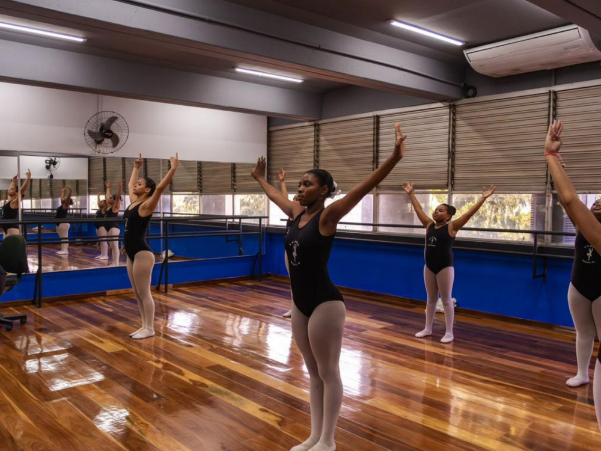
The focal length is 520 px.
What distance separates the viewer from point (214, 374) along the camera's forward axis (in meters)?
3.87

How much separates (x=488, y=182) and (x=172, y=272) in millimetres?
4340

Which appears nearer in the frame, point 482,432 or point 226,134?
point 482,432

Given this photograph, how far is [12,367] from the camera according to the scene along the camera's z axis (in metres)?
3.91

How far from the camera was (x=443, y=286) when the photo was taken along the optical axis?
4.77 meters

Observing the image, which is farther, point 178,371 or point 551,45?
point 551,45

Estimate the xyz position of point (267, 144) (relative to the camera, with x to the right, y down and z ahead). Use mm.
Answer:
(-555, -1367, 8851)

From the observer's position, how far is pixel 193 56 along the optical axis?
5967mm

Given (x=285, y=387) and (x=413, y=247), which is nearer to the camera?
(x=285, y=387)

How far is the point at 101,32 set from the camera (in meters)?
4.15

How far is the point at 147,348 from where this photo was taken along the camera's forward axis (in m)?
4.48

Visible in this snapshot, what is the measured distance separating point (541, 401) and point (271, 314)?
308cm

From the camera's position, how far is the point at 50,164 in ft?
21.5

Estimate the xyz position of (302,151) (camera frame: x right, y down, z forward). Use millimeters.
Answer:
(23, -1164, 8283)

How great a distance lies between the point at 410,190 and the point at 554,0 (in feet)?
6.77

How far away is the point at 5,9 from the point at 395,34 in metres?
3.47

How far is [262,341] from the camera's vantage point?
15.7 feet

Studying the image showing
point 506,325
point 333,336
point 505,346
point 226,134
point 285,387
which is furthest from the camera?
point 226,134

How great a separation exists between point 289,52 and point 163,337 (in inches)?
115

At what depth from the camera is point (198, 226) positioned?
8346mm

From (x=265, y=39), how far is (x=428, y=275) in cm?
263

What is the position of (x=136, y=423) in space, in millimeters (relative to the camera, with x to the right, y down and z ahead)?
(-944, 1133, 2989)

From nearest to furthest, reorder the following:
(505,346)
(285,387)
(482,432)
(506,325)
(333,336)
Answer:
(333,336)
(482,432)
(285,387)
(505,346)
(506,325)
